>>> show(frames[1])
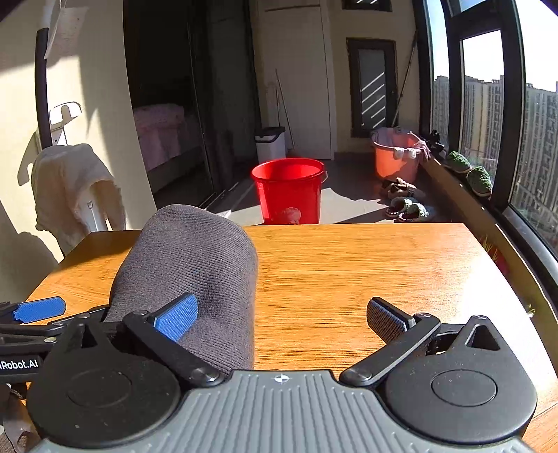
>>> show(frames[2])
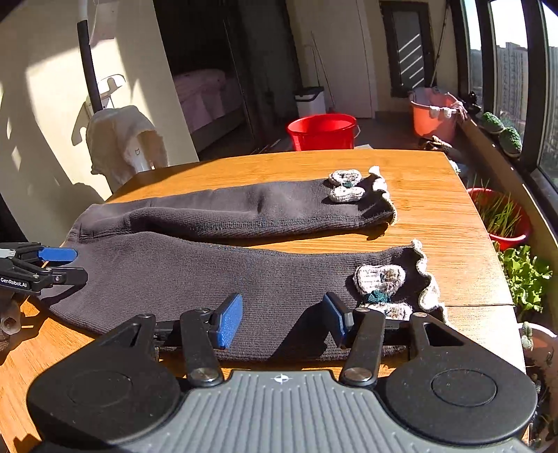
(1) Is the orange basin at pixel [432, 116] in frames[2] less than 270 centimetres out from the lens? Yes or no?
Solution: Yes.
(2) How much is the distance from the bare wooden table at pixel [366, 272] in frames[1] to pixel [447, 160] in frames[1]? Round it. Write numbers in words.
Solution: One hundred fifty-nine centimetres.
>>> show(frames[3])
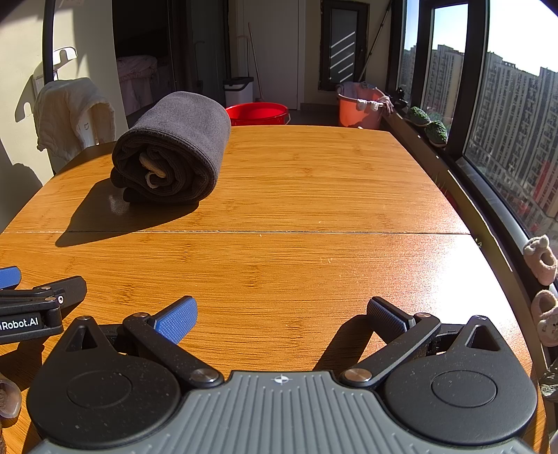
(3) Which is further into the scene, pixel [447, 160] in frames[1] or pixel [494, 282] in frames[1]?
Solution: Pixel [447, 160] in frames[1].
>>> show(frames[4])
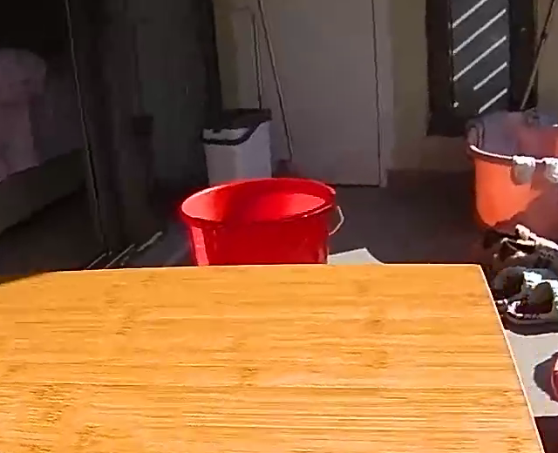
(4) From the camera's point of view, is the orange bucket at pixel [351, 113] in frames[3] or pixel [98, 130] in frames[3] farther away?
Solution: The orange bucket at pixel [351, 113] in frames[3].
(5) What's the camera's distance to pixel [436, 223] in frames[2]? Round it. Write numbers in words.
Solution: Twenty-one centimetres.
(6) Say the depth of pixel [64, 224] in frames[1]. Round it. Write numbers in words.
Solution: Thirty-five centimetres.
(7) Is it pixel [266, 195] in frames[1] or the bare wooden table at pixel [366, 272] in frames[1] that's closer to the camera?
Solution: The bare wooden table at pixel [366, 272] in frames[1].
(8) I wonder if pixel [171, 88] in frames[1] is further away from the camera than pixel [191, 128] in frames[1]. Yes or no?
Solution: No.
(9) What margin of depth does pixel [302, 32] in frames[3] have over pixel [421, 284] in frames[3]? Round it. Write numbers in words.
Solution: One hundred sixty-four centimetres.
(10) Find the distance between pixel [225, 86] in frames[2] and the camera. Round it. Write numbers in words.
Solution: One hundred ninety-seven centimetres.
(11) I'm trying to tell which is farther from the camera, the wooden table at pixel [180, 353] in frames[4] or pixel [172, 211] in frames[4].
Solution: Pixel [172, 211] in frames[4].
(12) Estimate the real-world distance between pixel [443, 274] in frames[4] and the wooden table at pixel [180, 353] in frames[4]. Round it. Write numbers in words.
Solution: Twenty-two centimetres.
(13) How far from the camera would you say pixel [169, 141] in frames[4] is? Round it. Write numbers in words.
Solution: Two hundred twenty-nine centimetres.
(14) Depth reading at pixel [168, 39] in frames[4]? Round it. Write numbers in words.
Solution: Two hundred twenty-nine centimetres.
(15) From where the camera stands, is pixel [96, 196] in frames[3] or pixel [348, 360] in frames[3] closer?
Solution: Pixel [348, 360] in frames[3].
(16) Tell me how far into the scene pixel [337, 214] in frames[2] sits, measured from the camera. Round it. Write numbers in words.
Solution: Twenty centimetres.
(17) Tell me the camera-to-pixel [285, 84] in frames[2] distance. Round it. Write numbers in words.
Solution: Two hundred centimetres.
